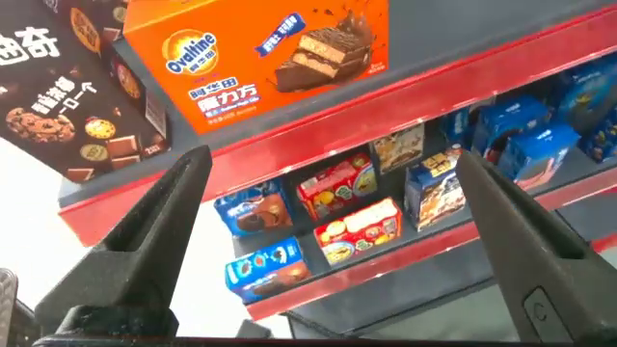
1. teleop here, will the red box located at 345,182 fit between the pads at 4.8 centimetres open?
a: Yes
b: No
b
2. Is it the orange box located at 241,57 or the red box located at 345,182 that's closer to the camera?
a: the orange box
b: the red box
a
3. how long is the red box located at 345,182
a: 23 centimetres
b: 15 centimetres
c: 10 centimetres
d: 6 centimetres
b
